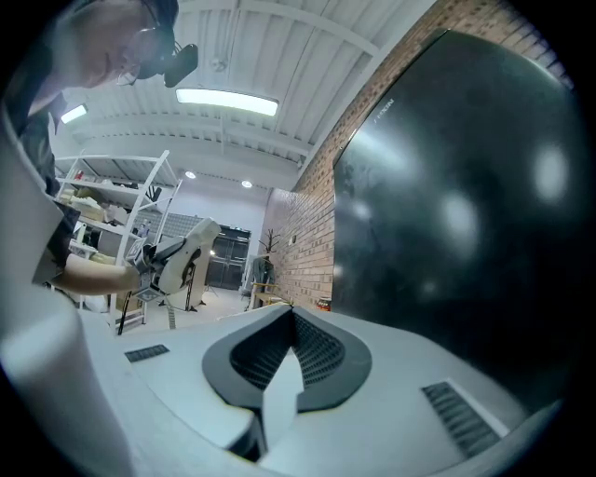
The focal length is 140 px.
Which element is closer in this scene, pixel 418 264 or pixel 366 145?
pixel 418 264

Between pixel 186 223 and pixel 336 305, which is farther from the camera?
pixel 186 223

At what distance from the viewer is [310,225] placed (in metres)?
1.400

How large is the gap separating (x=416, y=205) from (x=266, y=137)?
223.2cm

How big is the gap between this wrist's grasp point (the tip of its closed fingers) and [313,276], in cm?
108.1

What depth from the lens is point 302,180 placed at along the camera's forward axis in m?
2.002

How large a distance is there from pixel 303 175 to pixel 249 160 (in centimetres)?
94.1

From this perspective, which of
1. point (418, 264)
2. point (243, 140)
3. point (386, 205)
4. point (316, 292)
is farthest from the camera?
point (243, 140)

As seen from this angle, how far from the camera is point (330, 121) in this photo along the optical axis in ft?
4.524

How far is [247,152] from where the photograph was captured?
2.095m

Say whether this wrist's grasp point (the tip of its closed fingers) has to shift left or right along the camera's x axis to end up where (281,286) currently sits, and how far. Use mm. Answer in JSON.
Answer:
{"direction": "left", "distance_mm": 208}

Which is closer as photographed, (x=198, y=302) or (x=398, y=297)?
(x=398, y=297)

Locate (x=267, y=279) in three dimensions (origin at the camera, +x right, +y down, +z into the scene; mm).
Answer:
(-489, 720, 2282)

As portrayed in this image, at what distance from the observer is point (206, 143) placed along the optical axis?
1.899m

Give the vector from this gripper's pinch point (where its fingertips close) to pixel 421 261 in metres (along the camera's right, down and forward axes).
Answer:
(0.131, -0.029, 0.006)

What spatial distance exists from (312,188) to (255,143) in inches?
54.89

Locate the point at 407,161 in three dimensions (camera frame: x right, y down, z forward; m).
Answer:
(0.138, -0.094, 0.136)

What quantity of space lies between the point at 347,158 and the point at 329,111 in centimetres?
188.6

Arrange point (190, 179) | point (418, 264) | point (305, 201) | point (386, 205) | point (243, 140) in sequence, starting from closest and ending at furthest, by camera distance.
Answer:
point (418, 264) < point (386, 205) < point (305, 201) < point (243, 140) < point (190, 179)

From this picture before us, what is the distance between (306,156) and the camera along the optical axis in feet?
6.532

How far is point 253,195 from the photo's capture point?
5361 mm

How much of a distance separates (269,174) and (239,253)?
4.220m

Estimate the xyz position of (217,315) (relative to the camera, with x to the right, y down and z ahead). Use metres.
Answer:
(-1.517, 1.497, 2.283)

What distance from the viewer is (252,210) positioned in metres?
5.301

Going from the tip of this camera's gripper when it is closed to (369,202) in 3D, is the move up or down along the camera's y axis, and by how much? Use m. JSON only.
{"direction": "up", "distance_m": 0.107}

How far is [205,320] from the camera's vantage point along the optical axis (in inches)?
75.04

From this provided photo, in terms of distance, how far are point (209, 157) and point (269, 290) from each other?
2.427 meters
